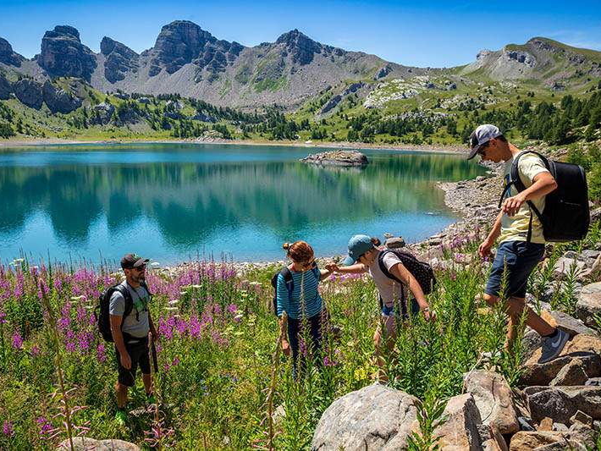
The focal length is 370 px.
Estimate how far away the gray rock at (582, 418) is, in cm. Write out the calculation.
Edge pixels: (569, 418), (593, 422)
Physical size ≈ 22.7 cm
Apparent size = sqrt((593 - 569)^2 + (422 - 418)^2) = 24 px
Distance = focal length * physical size / apparent size = 370 * 22.7 / 24 = 350.0 cm
